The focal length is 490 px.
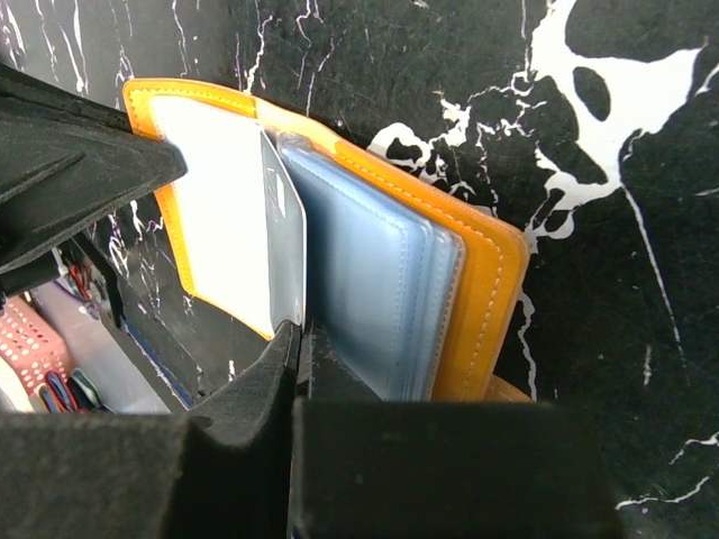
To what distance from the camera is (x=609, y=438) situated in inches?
4.52

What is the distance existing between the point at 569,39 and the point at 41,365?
32.21 inches

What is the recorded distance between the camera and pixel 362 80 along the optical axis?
12.1 cm

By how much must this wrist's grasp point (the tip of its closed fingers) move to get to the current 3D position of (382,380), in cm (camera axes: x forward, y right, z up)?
(-1.5, 2.4, -1.1)

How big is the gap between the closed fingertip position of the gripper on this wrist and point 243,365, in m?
0.12

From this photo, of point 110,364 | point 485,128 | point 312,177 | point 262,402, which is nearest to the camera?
point 262,402

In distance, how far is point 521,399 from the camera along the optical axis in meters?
0.13

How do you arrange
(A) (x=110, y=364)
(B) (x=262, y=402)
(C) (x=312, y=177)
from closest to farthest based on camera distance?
1. (B) (x=262, y=402)
2. (C) (x=312, y=177)
3. (A) (x=110, y=364)

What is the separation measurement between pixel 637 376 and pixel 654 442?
16 millimetres

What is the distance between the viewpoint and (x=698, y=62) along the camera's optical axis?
7.7cm

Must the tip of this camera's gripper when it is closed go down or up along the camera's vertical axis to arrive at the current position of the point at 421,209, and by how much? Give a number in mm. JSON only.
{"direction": "up", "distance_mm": 33}

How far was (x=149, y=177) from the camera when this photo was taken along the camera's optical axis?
7.02 inches

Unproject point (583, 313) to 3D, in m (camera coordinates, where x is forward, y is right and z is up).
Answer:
(0.106, 0.047, -0.009)

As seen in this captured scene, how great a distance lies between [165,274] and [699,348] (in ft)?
0.83

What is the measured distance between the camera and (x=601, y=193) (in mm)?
94

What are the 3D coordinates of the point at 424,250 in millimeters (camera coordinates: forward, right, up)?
(107, 14, 4)

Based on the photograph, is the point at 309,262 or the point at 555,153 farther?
the point at 309,262

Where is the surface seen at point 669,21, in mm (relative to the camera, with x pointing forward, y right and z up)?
(77, 47, 38)

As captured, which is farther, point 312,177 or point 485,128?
point 312,177

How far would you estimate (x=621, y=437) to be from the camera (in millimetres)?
112

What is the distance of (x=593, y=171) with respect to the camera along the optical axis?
93 mm

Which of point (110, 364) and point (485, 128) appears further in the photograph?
point (110, 364)

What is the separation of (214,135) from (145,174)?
3.6cm

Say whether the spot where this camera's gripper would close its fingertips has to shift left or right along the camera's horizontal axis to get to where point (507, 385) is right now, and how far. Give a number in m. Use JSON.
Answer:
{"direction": "right", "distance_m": 0.056}

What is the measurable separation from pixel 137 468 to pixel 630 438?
11.3cm

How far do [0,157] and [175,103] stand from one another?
0.06 meters

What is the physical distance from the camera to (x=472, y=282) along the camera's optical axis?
0.356ft
